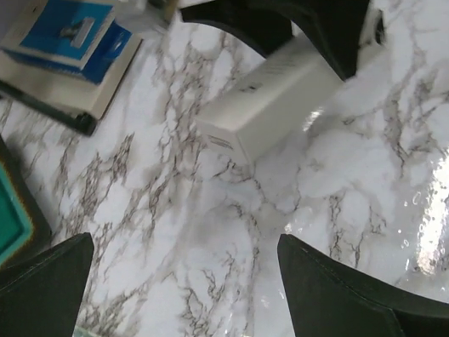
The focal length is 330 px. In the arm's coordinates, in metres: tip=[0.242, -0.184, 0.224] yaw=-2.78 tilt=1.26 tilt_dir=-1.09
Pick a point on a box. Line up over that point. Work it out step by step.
Box: at (61, 34)
Going straight down, the gripper lands at: (262, 290)
Gap right in the image ≈ -0.241 m
Gap up in the image ≈ 0.344 m
Image right, in the arm's axes = (cos(yaw), sin(yaw)) = (cos(-2.78), sin(-2.78)) = (-0.935, -0.354)
Image up, in the arm's axes = (-sin(yaw), cos(yaw)) = (0.354, -0.935)
Move = gap right · image right + gap up · image up = -0.241 · (-0.935, -0.354) + 0.344 · (0.354, -0.935) = (0.347, -0.236) m
New position = tip + move = (0.242, -0.184) + (0.347, -0.236) = (0.589, -0.420) m
Length of the move = √(0.347² + (-0.236)²) = 0.420 m
Lined up already (within 0.02 m)? 0.420 ≥ 0.02, so no
